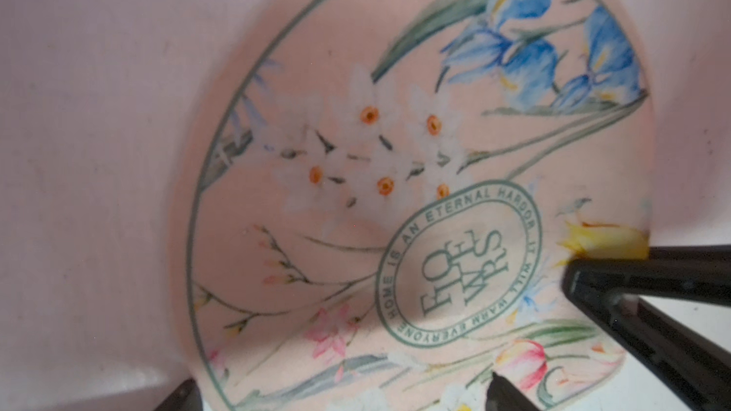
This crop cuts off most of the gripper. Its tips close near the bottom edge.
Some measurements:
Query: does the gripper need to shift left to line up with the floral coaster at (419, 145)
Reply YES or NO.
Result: NO
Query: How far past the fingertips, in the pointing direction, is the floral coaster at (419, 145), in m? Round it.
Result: 0.03 meters
